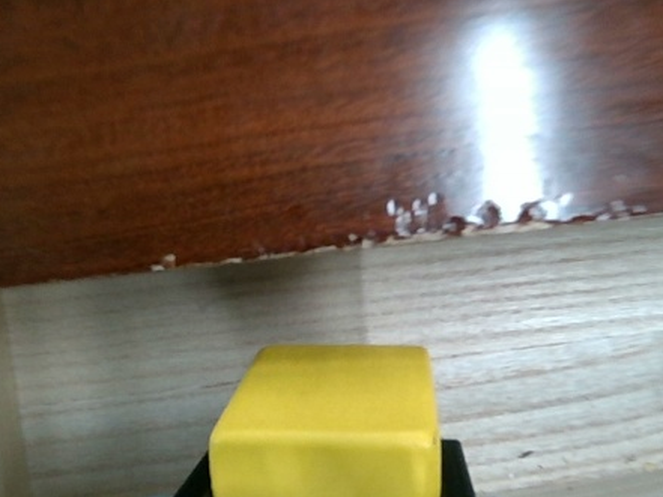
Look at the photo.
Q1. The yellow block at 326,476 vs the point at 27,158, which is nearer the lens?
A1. yellow block at 326,476

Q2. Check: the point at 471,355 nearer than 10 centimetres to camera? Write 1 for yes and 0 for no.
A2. 0

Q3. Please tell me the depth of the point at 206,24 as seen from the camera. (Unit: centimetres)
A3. 14.3

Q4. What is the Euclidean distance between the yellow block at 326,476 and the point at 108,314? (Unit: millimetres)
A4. 136

